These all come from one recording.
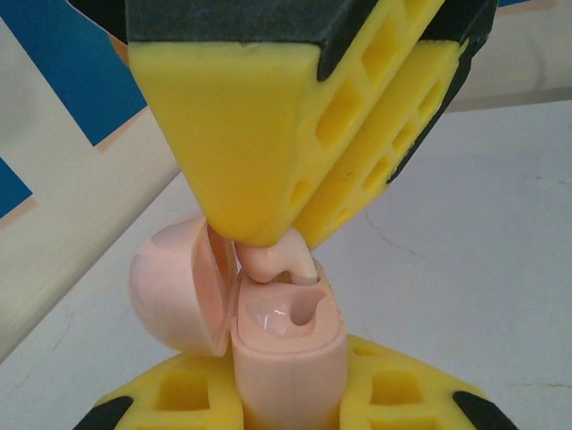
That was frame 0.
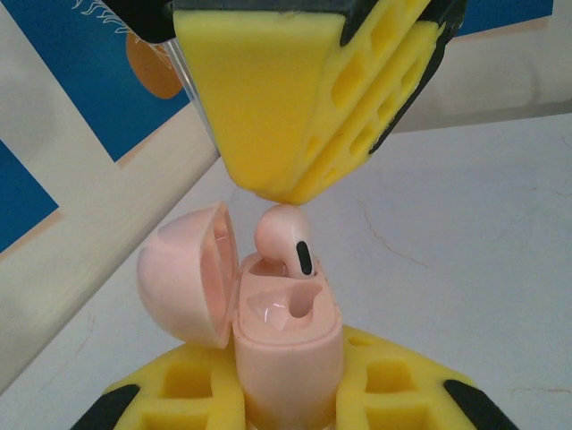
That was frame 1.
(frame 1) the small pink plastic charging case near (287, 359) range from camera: 6 cm
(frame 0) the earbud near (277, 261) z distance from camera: 7 cm
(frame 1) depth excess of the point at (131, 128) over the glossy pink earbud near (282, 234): 58 cm
